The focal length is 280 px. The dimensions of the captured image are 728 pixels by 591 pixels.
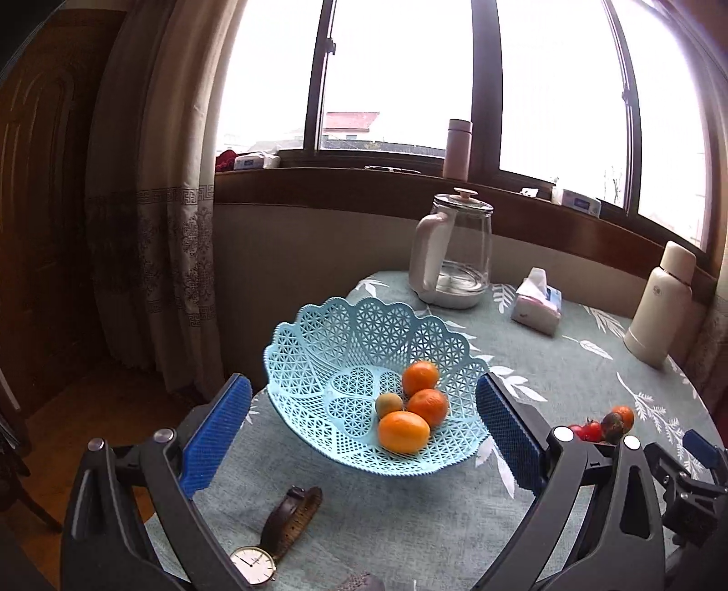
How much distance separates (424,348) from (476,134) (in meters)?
0.690

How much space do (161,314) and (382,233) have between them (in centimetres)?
86.2

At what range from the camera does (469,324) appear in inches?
17.00

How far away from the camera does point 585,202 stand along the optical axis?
51.6 centimetres

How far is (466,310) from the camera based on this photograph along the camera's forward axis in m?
0.486

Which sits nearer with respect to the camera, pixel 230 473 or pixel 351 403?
pixel 230 473

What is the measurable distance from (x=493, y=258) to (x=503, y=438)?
0.656 meters

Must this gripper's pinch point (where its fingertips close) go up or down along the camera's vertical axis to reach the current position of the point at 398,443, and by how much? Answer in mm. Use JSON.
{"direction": "down", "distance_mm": 83}

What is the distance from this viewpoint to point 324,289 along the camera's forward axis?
82.3cm

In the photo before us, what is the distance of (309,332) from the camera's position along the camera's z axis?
295mm

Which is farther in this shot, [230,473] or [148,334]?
[148,334]

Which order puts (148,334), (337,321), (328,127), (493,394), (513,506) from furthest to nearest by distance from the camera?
(148,334)
(328,127)
(337,321)
(513,506)
(493,394)

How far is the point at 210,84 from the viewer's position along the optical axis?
22.67 inches

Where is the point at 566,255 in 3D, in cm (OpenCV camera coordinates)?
(53.4, -11.1, 58.4)

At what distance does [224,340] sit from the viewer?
1055 mm

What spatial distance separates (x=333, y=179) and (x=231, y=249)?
17.22 inches

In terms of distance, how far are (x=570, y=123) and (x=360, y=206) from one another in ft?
2.435

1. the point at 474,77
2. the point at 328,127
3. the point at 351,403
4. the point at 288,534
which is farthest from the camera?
the point at 328,127

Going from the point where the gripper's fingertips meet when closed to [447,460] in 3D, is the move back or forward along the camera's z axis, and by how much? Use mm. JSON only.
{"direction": "forward", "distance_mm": 49}

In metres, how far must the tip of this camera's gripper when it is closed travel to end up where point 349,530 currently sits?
0.131

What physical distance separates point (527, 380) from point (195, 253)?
35.54 inches

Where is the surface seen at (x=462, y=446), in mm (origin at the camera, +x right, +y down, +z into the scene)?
(82, 121, 194)

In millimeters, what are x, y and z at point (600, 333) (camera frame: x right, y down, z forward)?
(503, 75, 426)

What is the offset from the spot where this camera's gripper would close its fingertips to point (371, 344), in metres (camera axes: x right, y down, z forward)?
(0.012, 0.020, 0.200)

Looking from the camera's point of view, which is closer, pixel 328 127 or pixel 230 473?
pixel 230 473

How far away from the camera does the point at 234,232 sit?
2.792ft

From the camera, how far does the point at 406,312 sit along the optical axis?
335mm
